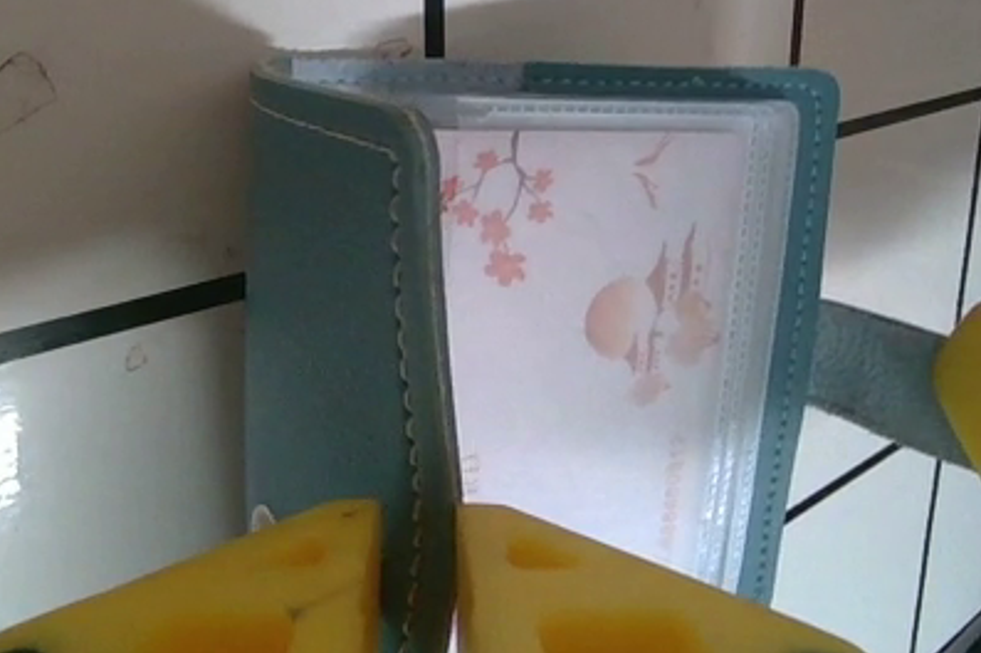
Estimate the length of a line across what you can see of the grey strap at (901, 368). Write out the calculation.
Physical span: about 2.2 cm
Edges: (879, 437), (916, 327)
Span in pixels = sqrt((916 - 879)^2 + (437 - 327)^2) = 116 px
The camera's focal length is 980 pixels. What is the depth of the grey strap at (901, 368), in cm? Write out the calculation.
Distance = focal length * physical span / span in pixels = 980 * 2.2 / 116 = 18.6 cm
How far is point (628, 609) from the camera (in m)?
0.070
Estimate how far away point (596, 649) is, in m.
0.071
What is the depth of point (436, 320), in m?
0.093
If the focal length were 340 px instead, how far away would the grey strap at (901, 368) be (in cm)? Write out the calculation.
Distance = focal length * physical span / span in pixels = 340 * 2.2 / 116 = 6.4 cm
